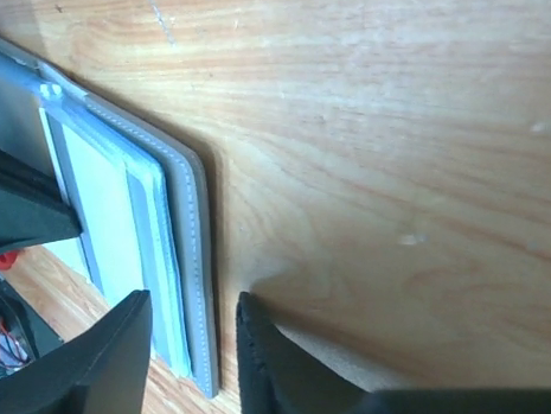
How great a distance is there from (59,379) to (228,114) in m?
0.07

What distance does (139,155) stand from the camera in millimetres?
139

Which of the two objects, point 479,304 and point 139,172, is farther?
point 139,172

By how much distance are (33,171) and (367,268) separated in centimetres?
14.8

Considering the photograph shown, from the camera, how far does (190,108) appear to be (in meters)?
0.13

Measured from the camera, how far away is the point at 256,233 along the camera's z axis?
0.430 ft

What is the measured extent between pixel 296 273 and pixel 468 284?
4.4 cm

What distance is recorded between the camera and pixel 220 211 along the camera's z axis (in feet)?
0.46

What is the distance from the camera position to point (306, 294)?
12.7cm

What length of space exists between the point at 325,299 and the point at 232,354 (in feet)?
0.20

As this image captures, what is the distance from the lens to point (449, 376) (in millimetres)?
103

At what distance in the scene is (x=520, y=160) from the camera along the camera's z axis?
0.08 metres

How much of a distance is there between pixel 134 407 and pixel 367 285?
58mm

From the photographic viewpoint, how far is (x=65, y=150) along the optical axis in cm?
17.3

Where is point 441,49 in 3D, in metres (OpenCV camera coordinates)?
(0.024, -0.023, 0.080)

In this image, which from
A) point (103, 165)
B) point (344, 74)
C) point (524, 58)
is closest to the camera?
point (524, 58)

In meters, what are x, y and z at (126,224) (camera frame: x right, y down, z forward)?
(-0.049, 0.006, 0.161)

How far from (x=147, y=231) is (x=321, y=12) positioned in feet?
0.28

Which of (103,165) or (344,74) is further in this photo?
(103,165)

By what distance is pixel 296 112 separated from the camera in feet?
0.34

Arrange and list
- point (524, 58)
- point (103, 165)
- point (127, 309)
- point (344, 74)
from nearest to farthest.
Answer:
point (524, 58) → point (344, 74) → point (127, 309) → point (103, 165)

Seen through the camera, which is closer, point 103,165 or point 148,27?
point 148,27

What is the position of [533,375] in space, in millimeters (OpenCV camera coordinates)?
(43, 29, 90)
